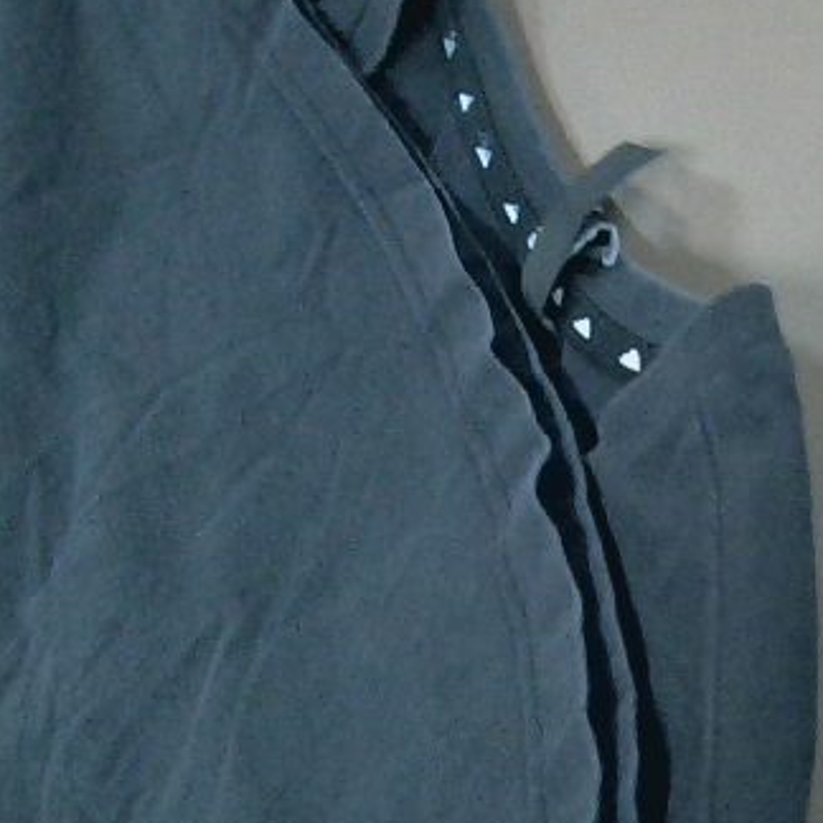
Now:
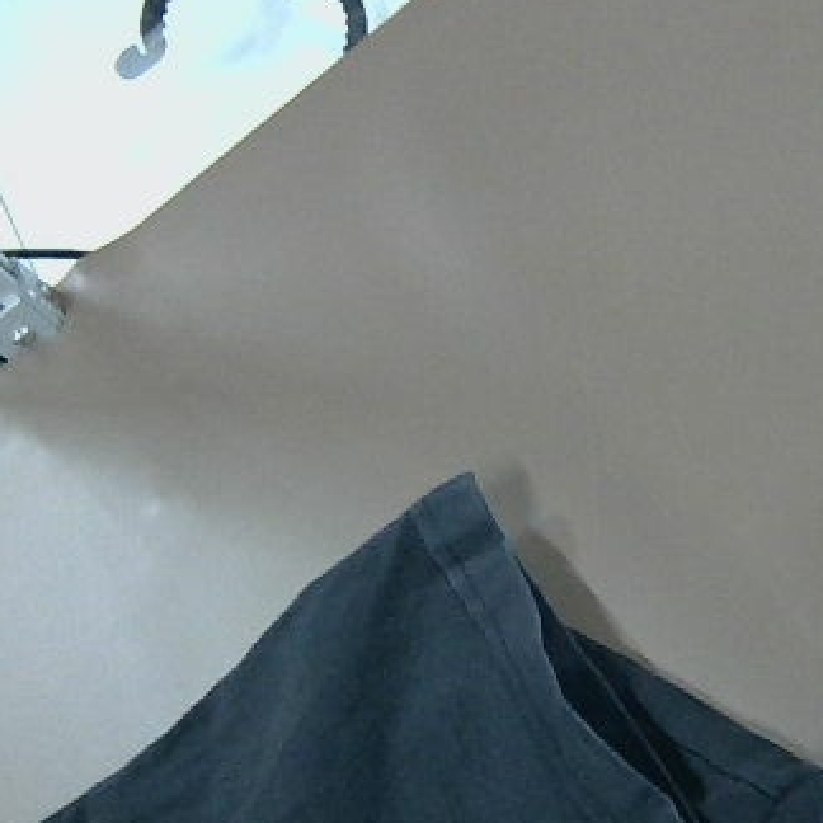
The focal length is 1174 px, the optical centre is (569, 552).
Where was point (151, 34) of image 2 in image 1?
out of view
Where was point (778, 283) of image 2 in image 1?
out of view
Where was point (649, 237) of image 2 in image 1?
out of view
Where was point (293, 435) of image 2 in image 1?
out of view
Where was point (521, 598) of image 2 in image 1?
out of view
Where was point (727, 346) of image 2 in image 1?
out of view
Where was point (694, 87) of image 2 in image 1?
out of view
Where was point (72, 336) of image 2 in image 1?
out of view
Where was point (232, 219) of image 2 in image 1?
out of view
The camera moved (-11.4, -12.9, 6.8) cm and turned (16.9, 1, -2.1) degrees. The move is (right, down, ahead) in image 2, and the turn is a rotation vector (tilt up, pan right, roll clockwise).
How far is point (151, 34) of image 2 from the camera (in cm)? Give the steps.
Match in image 1: out of view, so can't triangulate
Depth: about 78.1 cm
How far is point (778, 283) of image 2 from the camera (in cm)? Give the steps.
Match in image 1: out of view, so can't triangulate
Depth: about 40.4 cm
